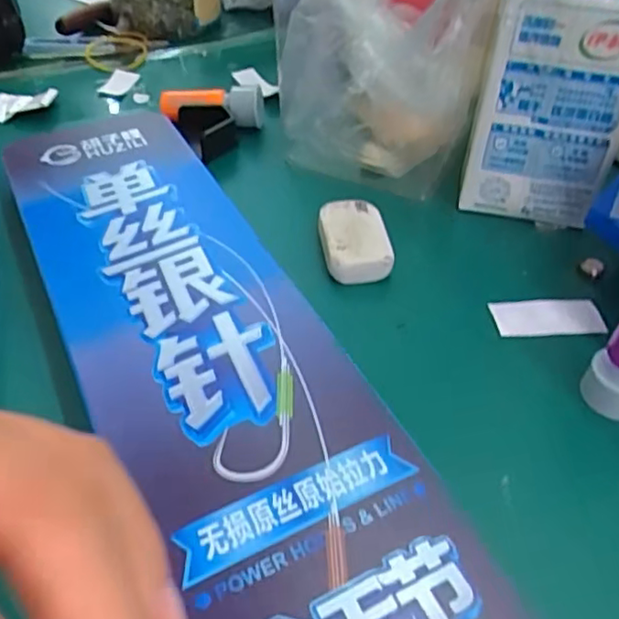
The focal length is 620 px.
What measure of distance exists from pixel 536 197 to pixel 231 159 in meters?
0.172

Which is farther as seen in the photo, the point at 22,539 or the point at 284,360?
the point at 284,360

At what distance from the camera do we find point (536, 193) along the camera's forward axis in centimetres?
30.7

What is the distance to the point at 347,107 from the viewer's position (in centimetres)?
31.4

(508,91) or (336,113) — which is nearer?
(508,91)

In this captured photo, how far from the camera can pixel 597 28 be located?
25.4 cm

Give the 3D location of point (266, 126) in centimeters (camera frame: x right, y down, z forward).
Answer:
(-2.7, -11.4, 38.9)

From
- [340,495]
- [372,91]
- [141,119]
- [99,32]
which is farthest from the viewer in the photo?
[99,32]

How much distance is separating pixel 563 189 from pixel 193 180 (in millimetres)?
179

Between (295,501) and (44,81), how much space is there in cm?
36.2

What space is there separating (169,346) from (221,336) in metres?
0.018

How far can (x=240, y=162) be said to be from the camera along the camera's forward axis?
0.371 m

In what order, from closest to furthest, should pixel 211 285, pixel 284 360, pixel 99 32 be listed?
pixel 284 360 < pixel 211 285 < pixel 99 32

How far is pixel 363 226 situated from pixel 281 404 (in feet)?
0.388

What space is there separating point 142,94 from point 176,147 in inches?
4.67

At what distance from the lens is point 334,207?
301 millimetres

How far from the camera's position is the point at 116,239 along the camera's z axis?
26.4cm

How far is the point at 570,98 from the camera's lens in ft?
0.904

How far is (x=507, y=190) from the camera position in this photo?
31.0 centimetres

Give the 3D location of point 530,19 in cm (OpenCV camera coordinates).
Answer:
(9.2, -12.0, 25.8)

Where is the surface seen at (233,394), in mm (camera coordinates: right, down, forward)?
(-25, 28, 205)

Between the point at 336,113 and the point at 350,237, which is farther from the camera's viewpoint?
the point at 336,113

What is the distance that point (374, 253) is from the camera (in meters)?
0.275
